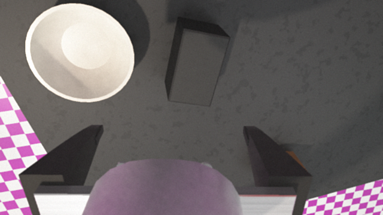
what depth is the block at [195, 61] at 0.248 m
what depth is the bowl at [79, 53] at 0.271 m
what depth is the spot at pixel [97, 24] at 0.260 m
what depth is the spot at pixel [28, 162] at 0.327 m
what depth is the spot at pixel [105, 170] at 0.348 m
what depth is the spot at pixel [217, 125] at 0.342 m
